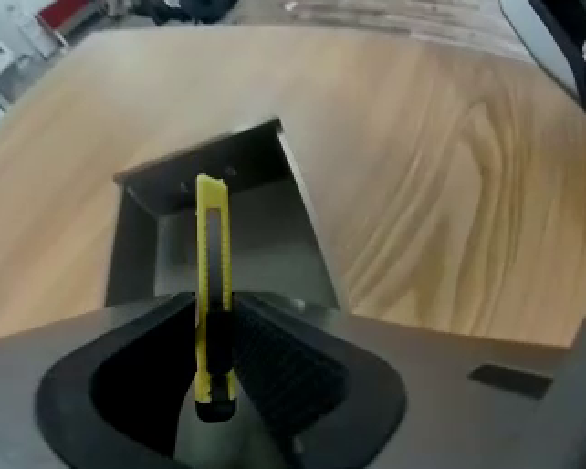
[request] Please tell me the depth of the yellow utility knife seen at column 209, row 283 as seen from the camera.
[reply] 11.6 cm
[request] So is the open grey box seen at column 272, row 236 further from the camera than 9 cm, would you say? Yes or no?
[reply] yes
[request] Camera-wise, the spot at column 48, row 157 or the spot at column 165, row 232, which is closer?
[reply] the spot at column 165, row 232
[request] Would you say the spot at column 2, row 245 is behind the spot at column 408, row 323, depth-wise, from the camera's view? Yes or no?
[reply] yes
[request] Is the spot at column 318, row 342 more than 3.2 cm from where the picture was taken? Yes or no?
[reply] yes
